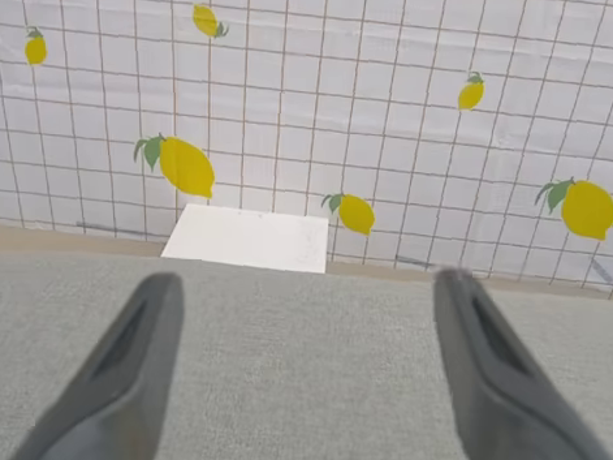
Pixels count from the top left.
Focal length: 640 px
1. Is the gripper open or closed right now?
It's open.
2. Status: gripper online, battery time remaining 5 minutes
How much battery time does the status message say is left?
5 minutes
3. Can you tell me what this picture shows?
Two blurry dark gripper fingers reach over a grey surface, with a flat white piece lying near a white gridded backdrop decorated with yellow lemons.
4. am i right that the point at 418,362 is further from camera than the point at 378,54
Write 1 for yes and 0 for no.
0
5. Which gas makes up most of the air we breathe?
Nitrogen
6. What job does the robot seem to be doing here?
It isn't clear, but it may be about to handle the flat white piece on the grey surface.
